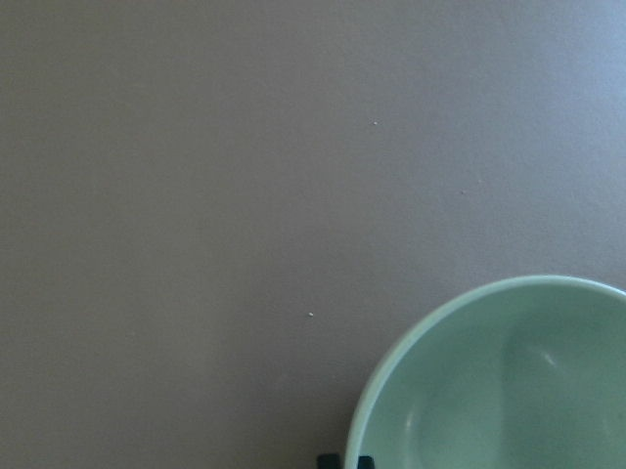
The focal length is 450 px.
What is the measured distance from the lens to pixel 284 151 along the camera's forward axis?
0.666 ft

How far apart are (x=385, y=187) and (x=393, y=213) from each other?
1.3cm

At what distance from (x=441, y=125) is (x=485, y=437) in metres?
0.145

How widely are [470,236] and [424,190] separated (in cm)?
3.2

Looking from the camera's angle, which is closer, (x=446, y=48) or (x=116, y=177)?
(x=116, y=177)

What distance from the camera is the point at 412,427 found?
7.47 inches

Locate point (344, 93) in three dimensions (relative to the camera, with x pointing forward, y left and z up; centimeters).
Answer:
(21.6, -1.5, 6.8)

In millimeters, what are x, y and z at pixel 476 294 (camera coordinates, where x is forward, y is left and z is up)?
(181, -65, -23)

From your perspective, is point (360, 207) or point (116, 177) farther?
point (360, 207)

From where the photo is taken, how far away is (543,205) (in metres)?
0.232

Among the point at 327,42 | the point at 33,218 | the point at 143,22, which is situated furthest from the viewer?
the point at 327,42

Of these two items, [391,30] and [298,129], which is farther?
[391,30]

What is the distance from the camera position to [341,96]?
0.215 m

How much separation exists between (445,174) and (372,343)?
0.089 metres

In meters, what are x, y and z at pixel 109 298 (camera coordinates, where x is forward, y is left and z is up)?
(0.175, 0.079, -0.024)

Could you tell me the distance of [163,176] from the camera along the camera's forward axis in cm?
18.8

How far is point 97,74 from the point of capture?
18.9 cm

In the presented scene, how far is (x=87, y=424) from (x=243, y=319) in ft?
0.220

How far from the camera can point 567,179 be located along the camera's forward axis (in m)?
0.238

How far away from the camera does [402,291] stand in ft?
0.672

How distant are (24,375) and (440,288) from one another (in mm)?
171

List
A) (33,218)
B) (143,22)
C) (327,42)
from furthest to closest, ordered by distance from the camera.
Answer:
(327,42) → (143,22) → (33,218)

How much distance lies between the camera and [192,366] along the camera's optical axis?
0.584ft
